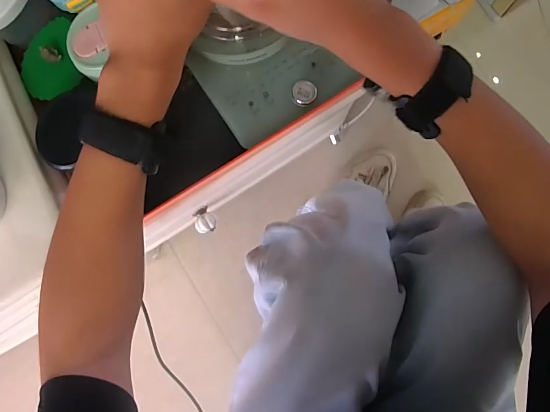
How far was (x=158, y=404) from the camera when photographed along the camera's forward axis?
0.794m

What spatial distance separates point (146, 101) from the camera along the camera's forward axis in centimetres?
24.5

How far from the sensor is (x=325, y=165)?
0.816 metres

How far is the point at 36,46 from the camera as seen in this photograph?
0.391m

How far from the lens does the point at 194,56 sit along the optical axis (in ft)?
1.511

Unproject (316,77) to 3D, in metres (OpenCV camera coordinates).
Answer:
(0.050, -0.141, 0.436)

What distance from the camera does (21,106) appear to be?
36.5cm

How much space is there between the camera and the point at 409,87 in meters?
0.235

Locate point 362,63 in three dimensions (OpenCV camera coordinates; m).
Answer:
(0.057, -0.088, 0.241)

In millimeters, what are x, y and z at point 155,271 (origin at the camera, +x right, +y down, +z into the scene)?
(-245, 138, 809)

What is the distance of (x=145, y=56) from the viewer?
0.240 metres

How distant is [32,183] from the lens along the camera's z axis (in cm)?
34.0
